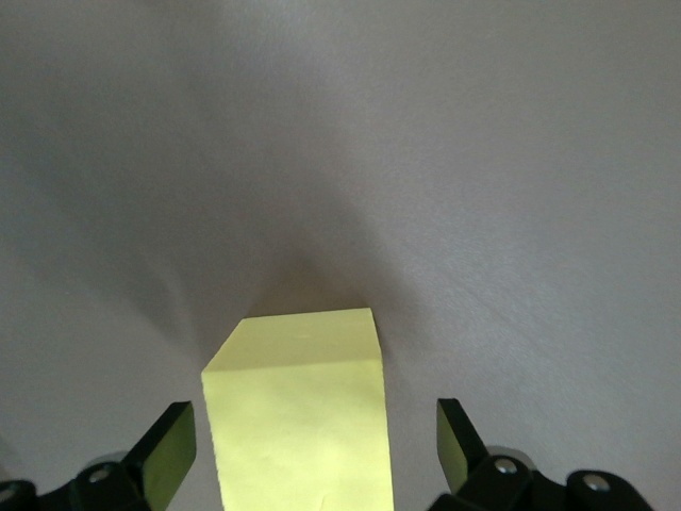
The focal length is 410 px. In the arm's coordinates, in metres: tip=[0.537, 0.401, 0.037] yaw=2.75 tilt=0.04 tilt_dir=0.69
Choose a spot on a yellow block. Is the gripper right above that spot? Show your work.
Yellow block: pixel (300, 410)
Spot straight below the gripper: (315, 407)
Error right in the picture ≈ -0.004 m
Error up in the picture ≈ 0.008 m
Picture right, in the arm's axes = (cos(yaw), sin(yaw)) = (cos(2.75), sin(2.75)) = (-0.924, 0.382)
Picture up, in the arm's axes = (-sin(yaw), cos(yaw)) = (-0.382, -0.924)
Move = error right * picture right + error up * picture up = -0.004 * (-0.924, 0.382) + 0.008 * (-0.382, -0.924) = (0.001, -0.009) m
Target = tip + move = (0.537, 0.401) + (0.001, -0.009) = (0.538, 0.392) m
Distance to move = sqrt(0.001^2 + (-0.009)^2) = 0.009 m
Lined up (within 0.02 m)? 0.009 < 0.02, so yes
